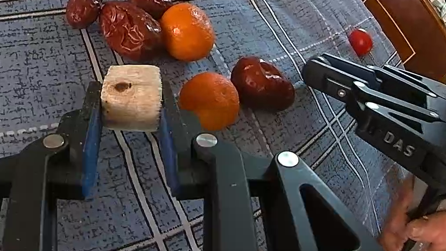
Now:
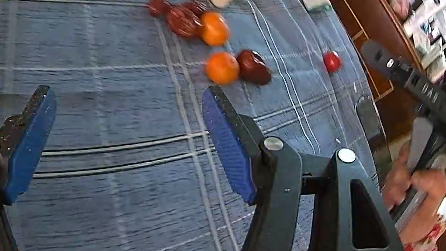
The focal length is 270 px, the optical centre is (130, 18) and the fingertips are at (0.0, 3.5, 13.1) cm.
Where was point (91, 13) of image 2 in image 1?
out of view
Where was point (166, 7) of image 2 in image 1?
[95, 9]
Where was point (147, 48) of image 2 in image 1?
[65, 88]
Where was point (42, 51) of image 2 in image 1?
out of view
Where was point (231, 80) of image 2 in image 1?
[228, 121]
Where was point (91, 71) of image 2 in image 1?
out of view
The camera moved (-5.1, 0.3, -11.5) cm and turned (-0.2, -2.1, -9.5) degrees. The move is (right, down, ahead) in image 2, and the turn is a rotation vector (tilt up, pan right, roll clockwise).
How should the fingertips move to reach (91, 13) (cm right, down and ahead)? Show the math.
In image 1: out of view, so can't triangulate
Depth by eye ≈ 25.5 cm
Right of the camera = (x − centre x) × depth ÷ focal length = (91 − 130) × 25.5 ÷ 270 = -3.7 cm
Down from the camera = (y − centre y) × depth ÷ focal length = (13 − 18) × 25.5 ÷ 270 = -0.5 cm
From the fingertips = (right, down, depth) − fingertips = (-3.7, -0.5, 25.5) − (0.0, 3.5, 13.1) = (-3.7, -4.0, 12.4) cm
Between the fingers? no
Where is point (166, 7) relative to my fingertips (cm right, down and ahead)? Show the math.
In image 1: (95, 9)
Lens distortion: small
With the camera's turn undone = (95, 9) rotated by (0.2, 2.1, 9.5) degrees = (107, 3)
Shift in x = 107 − 166 = -59 px
Pixels from centre = 107 − 130 = -23 px
Depth = (focal length × move right − pixels from centre × move ahead) ÷ shift = (270 × (-5.1) − (-23) × (-11.5)) ÷ (-59) = (-1377 − 264.5) ÷ (-59) = -1641.5 ÷ (-59) = 27.8 cm
Right of the camera = (x − centre x) × depth ÷ focal length = (166 − 130) × 27.8 ÷ 270 = 3.7 cm
Down from the camera = (y − centre y) × depth ÷ focal length = (7 − 18) × 27.8 ÷ 270 = -1.1 cm
From the fingertips = (right, down, depth) − fingertips = (3.7, -1.1, 27.8) − (0.0, 3.5, 13.1) = (3.7, -4.6, 14.7) cm
Between the fingers? no
